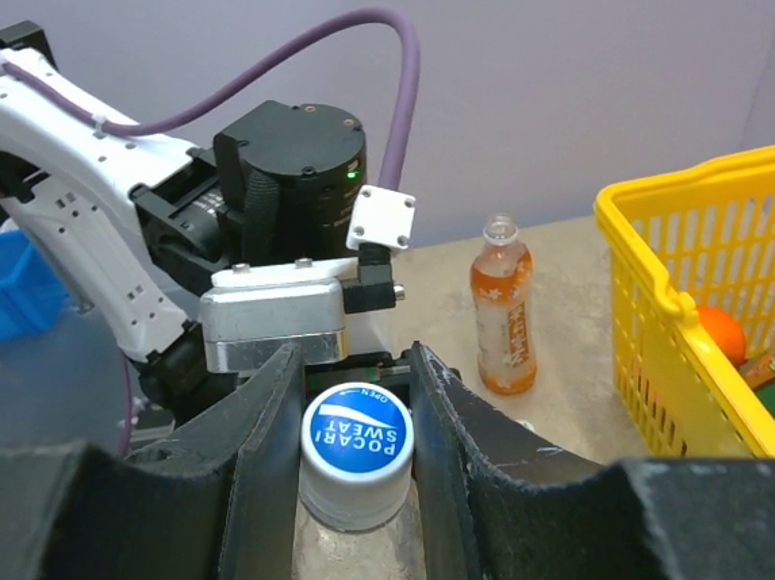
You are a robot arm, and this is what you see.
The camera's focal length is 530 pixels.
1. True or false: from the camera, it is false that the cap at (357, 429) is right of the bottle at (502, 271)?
true
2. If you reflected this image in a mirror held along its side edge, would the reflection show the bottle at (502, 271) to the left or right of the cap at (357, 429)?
left
